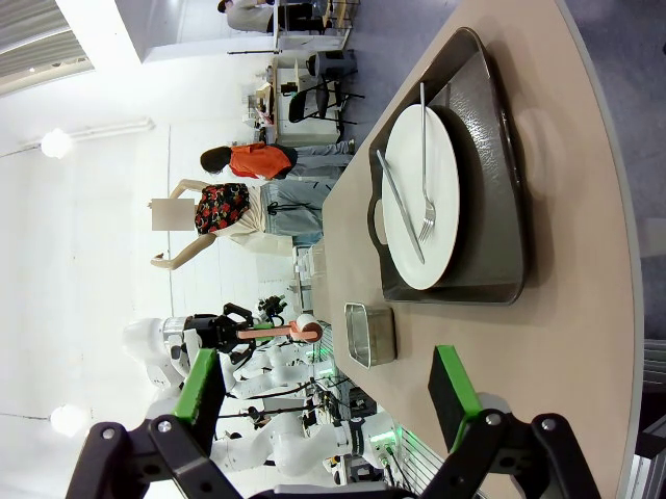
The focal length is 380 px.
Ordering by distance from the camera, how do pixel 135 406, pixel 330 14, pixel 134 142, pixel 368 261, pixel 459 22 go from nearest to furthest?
pixel 459 22 → pixel 368 261 → pixel 330 14 → pixel 135 406 → pixel 134 142

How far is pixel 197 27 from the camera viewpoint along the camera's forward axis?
3.65 meters

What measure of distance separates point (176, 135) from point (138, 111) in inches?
23.38

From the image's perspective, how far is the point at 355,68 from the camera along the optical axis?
11.592 feet

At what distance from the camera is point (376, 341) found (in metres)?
0.68

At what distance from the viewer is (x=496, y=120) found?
1.069 ft

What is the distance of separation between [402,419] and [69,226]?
4.66 metres

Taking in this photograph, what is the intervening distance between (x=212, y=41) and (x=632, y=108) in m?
4.05

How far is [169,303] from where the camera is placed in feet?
13.32

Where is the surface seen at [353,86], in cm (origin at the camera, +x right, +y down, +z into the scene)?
(20.2, -179.1, 374.6)

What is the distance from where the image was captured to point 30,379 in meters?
3.38

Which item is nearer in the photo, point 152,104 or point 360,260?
point 360,260

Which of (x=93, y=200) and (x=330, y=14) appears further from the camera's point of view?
(x=93, y=200)

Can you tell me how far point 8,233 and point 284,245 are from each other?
12.145 ft

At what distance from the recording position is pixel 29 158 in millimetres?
3731

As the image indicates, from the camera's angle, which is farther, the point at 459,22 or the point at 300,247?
the point at 300,247

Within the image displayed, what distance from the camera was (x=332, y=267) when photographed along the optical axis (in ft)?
4.19

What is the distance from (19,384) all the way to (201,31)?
4.85 meters

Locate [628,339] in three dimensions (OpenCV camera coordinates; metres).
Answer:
(0.212, 0.061, 0.209)

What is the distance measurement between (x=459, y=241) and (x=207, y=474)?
0.42 metres

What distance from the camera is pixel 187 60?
11.725ft

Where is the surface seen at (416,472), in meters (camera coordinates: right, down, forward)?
(0.243, 0.642, 0.970)

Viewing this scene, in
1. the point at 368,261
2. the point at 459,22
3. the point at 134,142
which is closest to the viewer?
the point at 459,22
